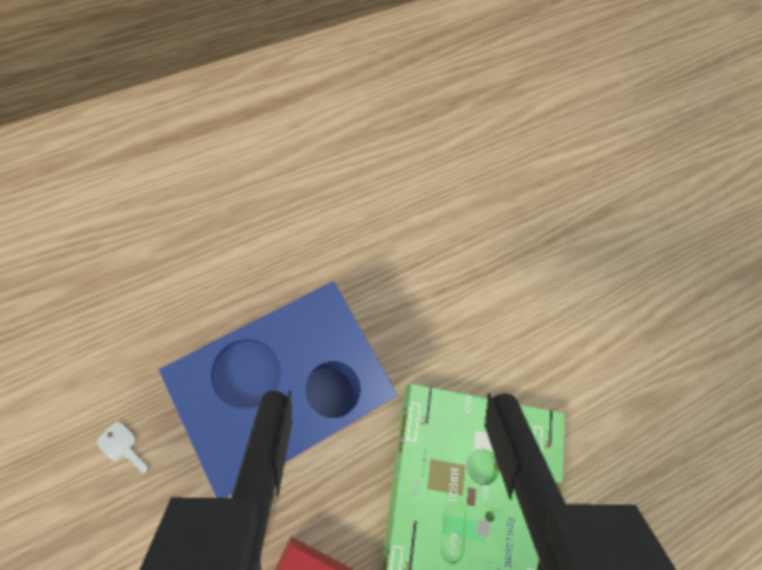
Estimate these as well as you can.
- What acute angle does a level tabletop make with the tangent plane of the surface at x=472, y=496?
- 1°
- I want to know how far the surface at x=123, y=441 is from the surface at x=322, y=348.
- 16.6 centimetres
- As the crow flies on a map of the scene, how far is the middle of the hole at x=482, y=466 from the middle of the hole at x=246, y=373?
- 18.7 centimetres
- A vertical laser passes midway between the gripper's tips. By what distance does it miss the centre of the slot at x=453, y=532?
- 12.1 centimetres
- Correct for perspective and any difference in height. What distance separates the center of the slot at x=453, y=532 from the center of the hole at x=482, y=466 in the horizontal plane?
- 5.0 centimetres
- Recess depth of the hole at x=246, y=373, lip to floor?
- 1.3 centimetres
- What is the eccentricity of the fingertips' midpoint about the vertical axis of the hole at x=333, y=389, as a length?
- 1.8 centimetres
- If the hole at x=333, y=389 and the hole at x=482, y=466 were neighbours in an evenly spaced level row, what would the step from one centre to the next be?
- 13.0 centimetres
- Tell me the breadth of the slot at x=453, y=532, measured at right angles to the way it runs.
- 1.8 centimetres
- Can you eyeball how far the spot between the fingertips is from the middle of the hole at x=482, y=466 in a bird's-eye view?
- 12.3 centimetres
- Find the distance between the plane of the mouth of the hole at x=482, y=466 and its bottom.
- 1.1 centimetres
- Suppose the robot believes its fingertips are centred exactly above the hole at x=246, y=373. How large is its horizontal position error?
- 6.5 centimetres
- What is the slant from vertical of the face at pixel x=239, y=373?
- 90°
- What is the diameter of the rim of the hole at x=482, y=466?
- 2.6 centimetres
